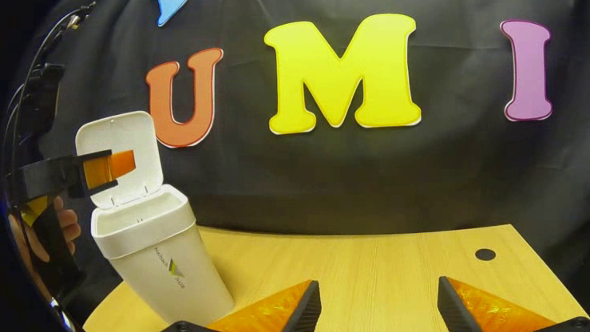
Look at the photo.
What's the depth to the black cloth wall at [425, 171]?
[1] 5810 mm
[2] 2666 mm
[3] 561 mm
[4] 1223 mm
3
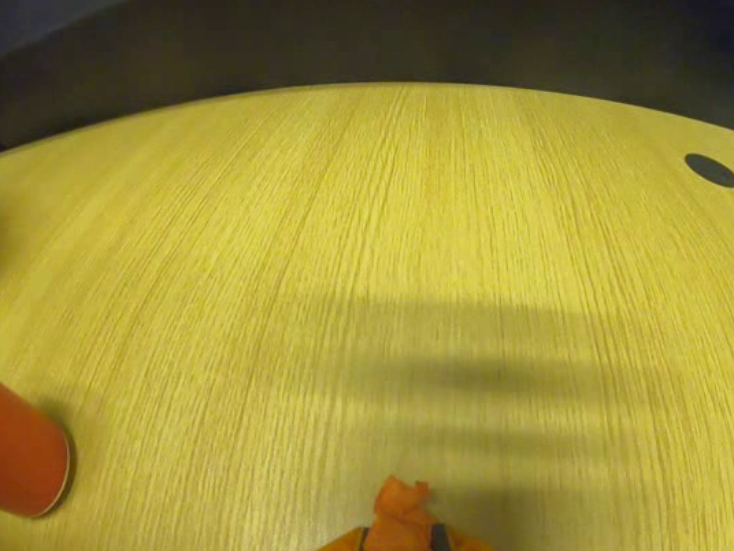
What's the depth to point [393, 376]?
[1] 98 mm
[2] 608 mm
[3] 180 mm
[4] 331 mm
3
